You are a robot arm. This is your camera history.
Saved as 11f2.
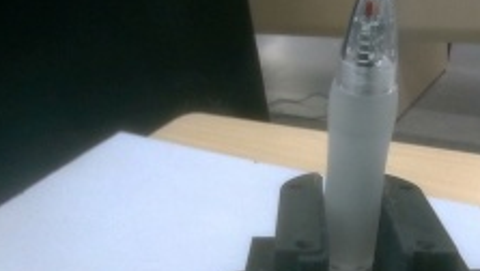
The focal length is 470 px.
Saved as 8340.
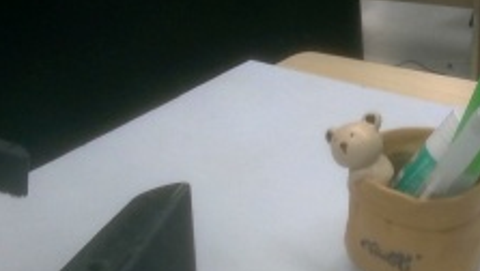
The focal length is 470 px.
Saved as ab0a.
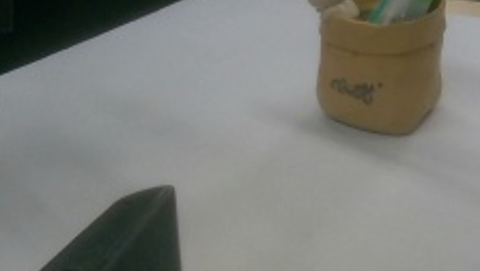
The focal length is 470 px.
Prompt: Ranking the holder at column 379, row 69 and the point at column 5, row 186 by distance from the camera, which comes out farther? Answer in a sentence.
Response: The point at column 5, row 186 is the more distant one.

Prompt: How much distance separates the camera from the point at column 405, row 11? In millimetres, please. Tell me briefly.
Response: 260 millimeters from the camera.

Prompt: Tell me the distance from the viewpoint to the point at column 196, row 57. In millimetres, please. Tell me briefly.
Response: Around 476 millimeters.

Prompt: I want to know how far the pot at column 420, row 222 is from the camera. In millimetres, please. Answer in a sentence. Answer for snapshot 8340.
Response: It's 218 millimeters away.

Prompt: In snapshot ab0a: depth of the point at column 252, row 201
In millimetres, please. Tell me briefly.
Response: Roughly 274 millimeters.

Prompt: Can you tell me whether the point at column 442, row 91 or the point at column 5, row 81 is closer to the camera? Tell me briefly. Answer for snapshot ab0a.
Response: Going with the point at column 442, row 91.

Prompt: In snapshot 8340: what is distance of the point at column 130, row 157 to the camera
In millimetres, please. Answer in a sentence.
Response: It's 481 millimeters away.

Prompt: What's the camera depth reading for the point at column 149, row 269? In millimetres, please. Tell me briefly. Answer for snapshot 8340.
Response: Around 74 millimeters.

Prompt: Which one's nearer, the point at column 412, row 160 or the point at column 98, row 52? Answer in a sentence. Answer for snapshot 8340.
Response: Pretty sure it's the point at column 412, row 160.

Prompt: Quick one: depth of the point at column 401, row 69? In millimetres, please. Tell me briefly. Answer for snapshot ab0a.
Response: Roughly 274 millimeters.

